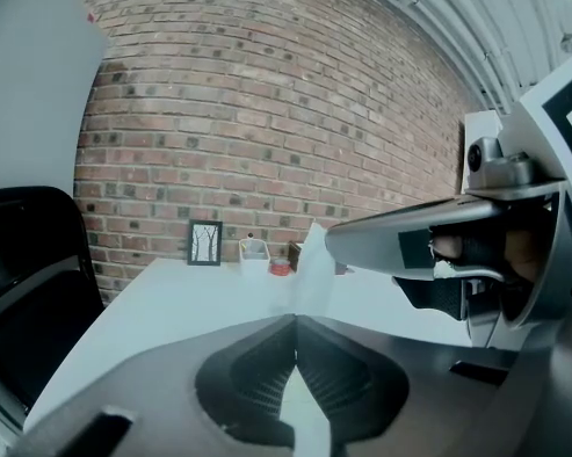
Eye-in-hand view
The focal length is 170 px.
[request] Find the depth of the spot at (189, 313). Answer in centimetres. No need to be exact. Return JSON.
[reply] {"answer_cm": 33}
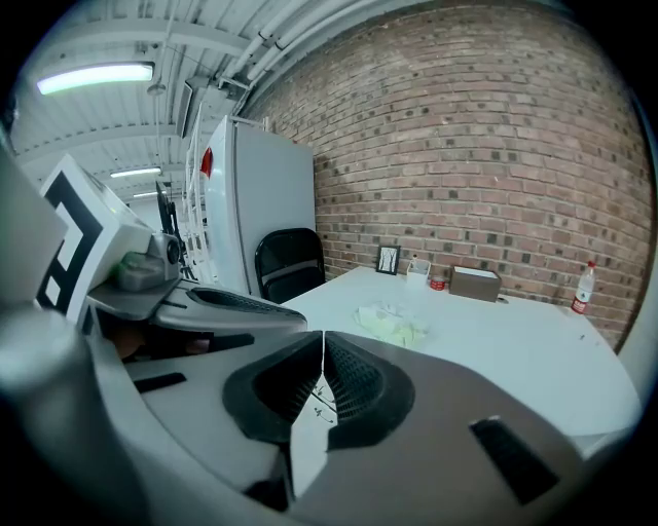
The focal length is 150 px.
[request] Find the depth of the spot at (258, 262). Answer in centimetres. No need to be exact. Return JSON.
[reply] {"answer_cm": 67}
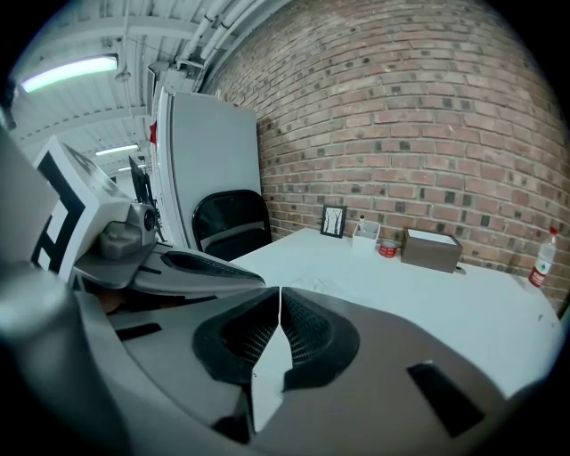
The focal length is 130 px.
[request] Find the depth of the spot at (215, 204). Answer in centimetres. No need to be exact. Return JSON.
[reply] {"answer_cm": 60}
